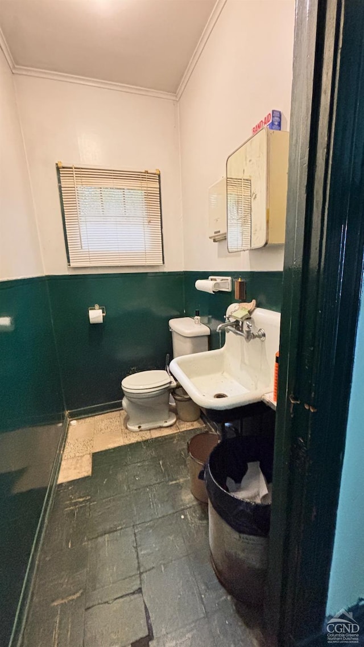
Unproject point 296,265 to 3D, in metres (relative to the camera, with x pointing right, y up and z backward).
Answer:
(0.24, 0.12, -0.53)

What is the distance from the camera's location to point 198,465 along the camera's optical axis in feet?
4.26

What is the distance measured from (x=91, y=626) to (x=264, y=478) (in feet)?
2.71

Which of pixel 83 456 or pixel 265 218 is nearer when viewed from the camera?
pixel 265 218

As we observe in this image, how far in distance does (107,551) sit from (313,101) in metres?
1.71

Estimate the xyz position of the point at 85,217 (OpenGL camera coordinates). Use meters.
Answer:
(-0.76, 0.84, -1.96)

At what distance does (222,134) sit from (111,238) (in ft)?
3.56

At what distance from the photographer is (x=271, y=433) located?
1.23 m

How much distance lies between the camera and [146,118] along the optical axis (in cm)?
196

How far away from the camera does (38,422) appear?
54.9 inches

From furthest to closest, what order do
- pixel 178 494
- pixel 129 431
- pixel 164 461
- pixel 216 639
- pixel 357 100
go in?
pixel 129 431 → pixel 164 461 → pixel 178 494 → pixel 216 639 → pixel 357 100

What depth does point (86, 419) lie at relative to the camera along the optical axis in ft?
7.20

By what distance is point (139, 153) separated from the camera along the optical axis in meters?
2.00

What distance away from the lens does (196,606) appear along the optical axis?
3.06ft

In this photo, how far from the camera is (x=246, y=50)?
1159 millimetres

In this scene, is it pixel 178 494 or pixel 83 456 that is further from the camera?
pixel 83 456

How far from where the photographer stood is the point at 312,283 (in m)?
0.51

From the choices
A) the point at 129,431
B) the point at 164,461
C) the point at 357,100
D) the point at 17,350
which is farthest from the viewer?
the point at 129,431

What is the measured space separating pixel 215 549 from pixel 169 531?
31 cm

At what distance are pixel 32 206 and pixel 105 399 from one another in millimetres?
1662

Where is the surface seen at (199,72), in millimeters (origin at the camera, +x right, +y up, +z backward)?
(116, 1625, -1605)

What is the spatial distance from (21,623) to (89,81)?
297 cm

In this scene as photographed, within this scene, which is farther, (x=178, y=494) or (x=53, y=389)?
(x=53, y=389)
